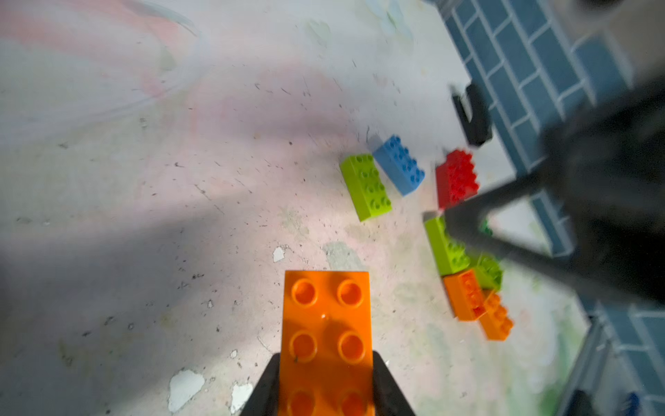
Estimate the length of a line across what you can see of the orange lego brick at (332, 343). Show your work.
Physical size ~ 3.1 cm
Endpoints: (281, 343), (372, 343)
Apparent size = 372 - 281 = 91 px
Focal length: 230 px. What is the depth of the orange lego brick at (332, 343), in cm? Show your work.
Depth = focal length * physical size / apparent size = 230 * 3.1 / 91 = 7.8 cm
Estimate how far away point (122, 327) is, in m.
0.14
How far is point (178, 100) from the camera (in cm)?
19.1
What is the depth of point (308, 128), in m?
0.25
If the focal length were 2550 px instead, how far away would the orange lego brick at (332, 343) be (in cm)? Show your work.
Depth = focal length * physical size / apparent size = 2550 * 3.1 / 91 = 86.9 cm
